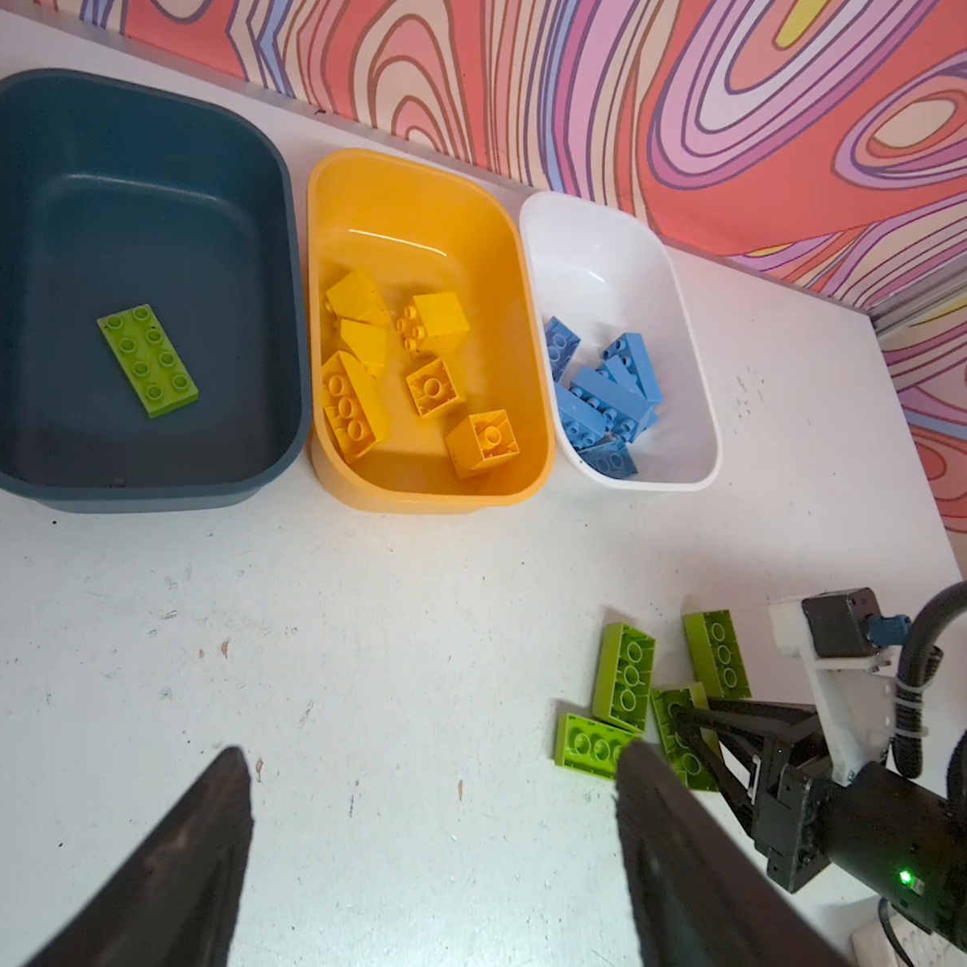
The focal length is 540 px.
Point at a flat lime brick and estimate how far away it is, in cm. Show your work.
Position in the image: (149, 359)
Endpoints: (122, 311), (176, 408)
Apparent size = √((176 - 122)² + (408 - 311)²) = 111 px
True size ≈ 6.7 cm
Distance = focal length · true size / apparent size = 540 · 6.7 / 111 = 32.6 cm
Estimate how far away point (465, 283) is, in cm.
46.2
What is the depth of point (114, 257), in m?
0.354
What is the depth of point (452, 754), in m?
0.340
